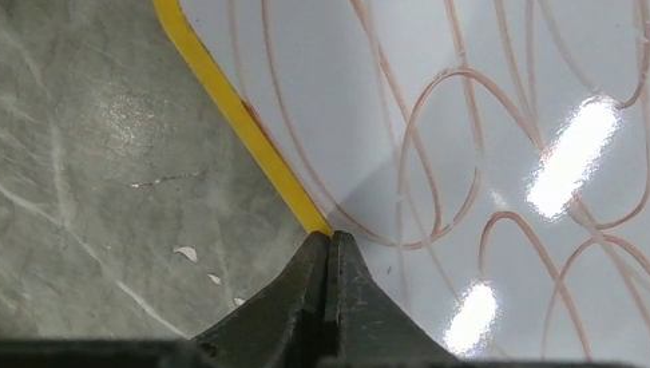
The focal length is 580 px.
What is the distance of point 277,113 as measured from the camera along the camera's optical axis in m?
0.144

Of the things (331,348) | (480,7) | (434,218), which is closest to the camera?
(331,348)

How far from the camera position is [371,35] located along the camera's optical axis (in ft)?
0.440

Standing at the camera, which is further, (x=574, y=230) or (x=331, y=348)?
(x=574, y=230)

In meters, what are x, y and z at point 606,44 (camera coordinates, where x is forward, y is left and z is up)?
(0.128, -0.065, 0.032)

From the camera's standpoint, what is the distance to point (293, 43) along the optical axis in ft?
0.451

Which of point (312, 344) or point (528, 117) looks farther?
point (528, 117)

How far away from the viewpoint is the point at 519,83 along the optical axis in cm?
13.4

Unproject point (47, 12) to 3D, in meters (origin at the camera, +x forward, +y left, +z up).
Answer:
(0.144, 0.068, 0.042)

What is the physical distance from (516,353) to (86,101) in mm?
135

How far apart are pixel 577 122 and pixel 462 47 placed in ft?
0.109

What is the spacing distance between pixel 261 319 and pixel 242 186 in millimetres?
70

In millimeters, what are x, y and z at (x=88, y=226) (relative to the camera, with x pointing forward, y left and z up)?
(165, 66, -12)

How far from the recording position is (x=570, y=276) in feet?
0.493

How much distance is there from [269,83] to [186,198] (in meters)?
0.041

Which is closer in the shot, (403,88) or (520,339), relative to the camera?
(403,88)

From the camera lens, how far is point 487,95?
0.136 metres

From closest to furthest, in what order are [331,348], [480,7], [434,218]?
[331,348], [480,7], [434,218]

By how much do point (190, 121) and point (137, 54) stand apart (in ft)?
0.068

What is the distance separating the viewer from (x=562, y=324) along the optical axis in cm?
15.6

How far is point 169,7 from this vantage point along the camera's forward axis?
0.140 meters

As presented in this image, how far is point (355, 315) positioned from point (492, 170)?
0.068m

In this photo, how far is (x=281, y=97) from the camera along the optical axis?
0.143m
